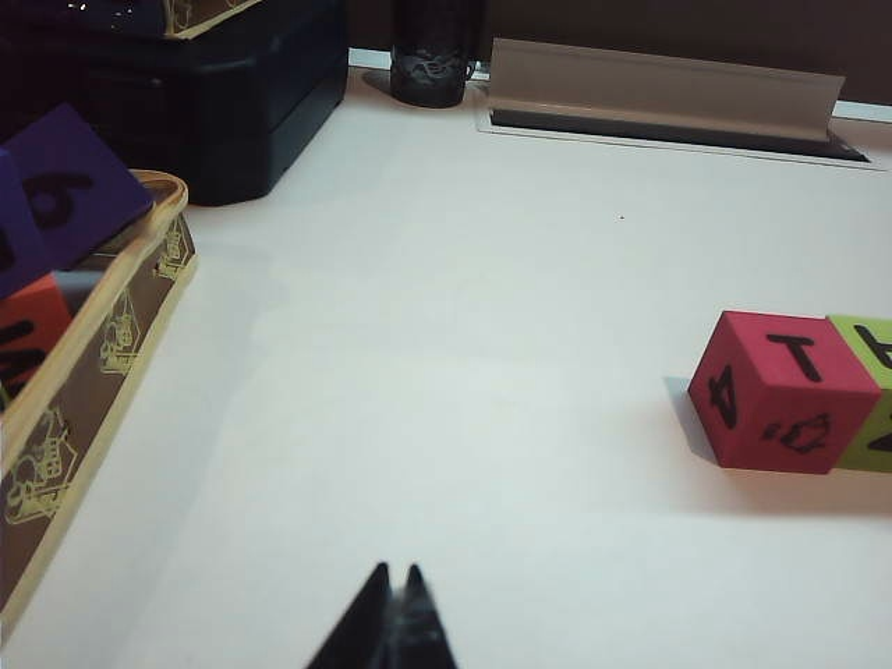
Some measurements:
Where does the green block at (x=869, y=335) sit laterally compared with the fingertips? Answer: Probably 0.193 meters to the right.
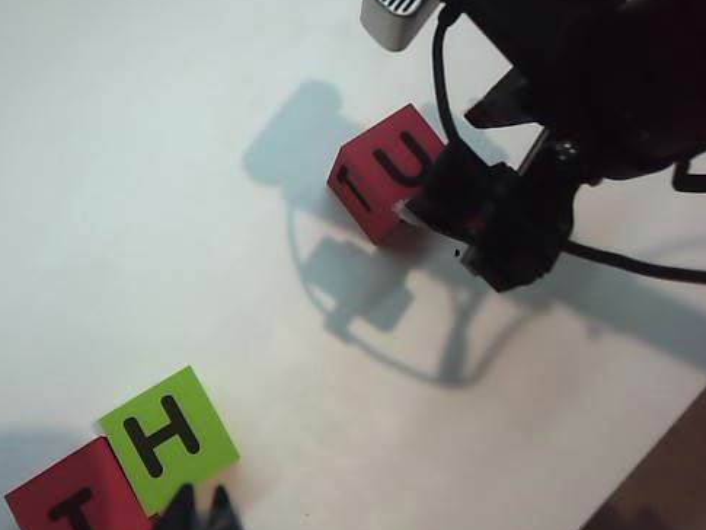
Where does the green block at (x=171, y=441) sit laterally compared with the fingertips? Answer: Probably 0.038 meters to the left.
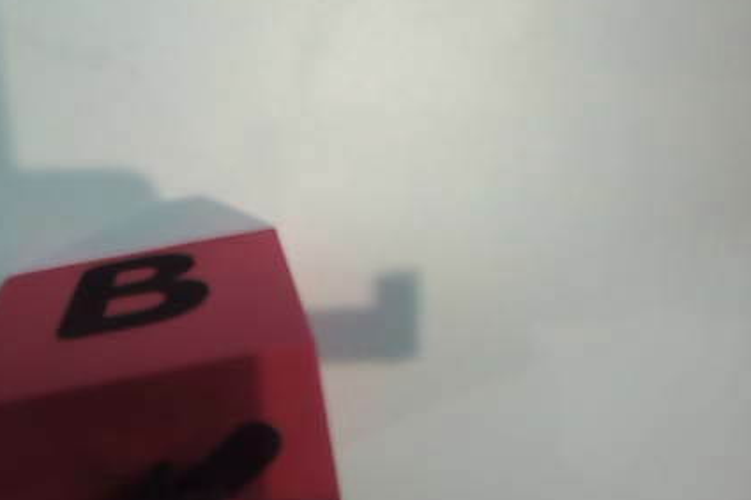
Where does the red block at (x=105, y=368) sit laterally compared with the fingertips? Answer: Probably 0.011 meters to the left.
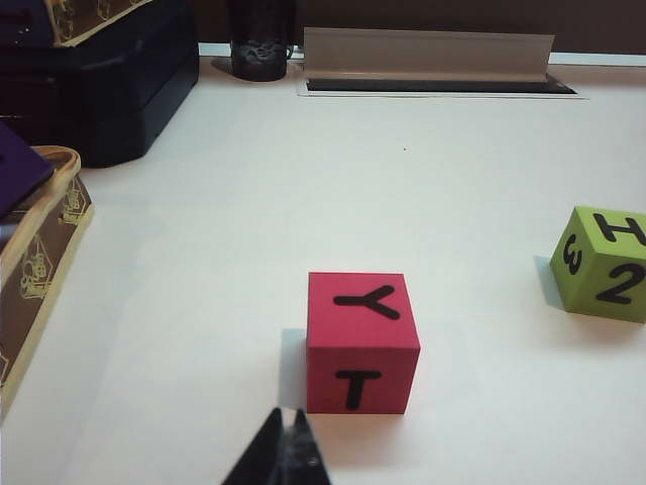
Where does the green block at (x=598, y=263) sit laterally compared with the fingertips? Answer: Probably 0.164 meters to the right.
